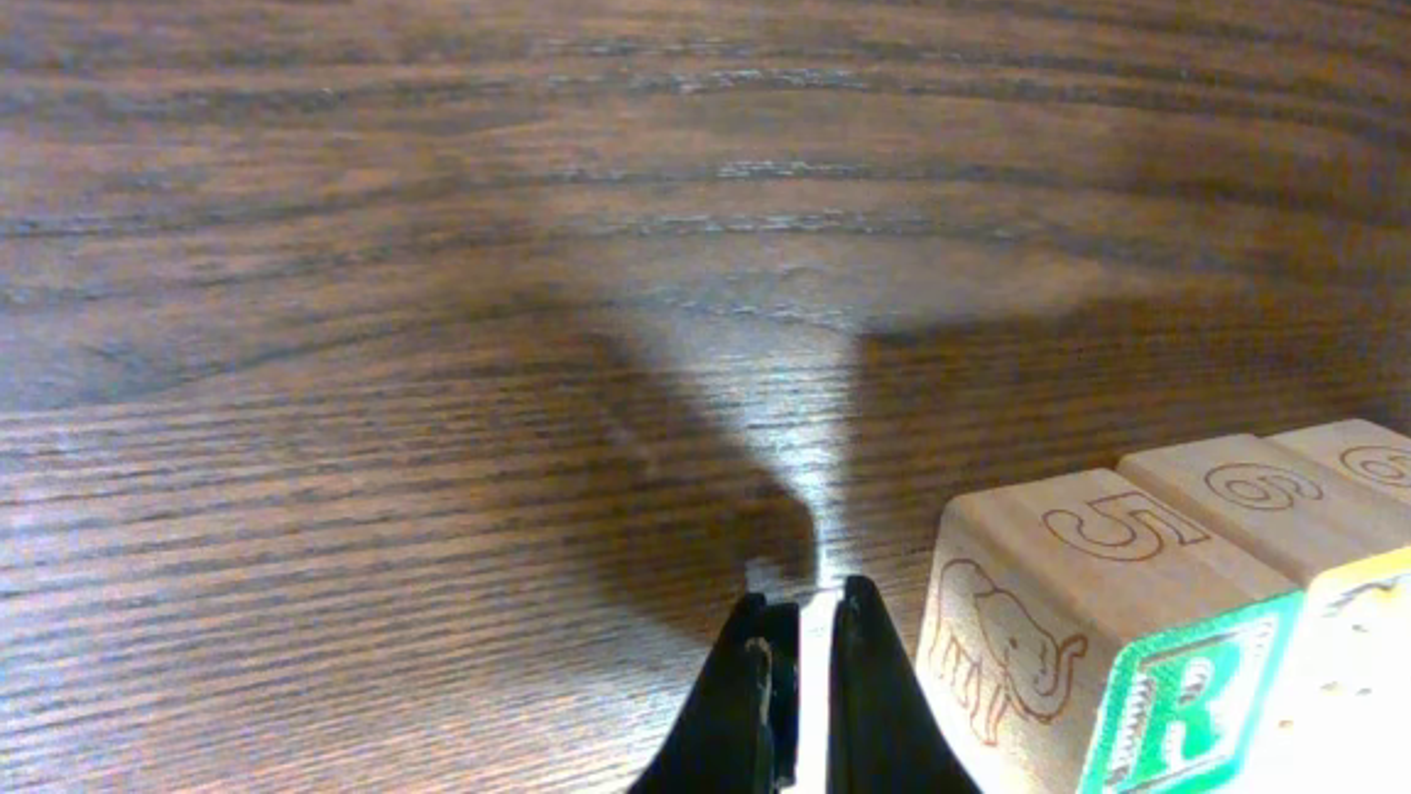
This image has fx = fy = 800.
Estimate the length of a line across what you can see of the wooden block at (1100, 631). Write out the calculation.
True size ≈ 4.3 cm
Edge pixels: (922, 631), (1289, 631)
Size in the image = 1289 - 922 = 367 px
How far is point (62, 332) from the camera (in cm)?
6.1
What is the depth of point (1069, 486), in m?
0.109
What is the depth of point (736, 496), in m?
0.092
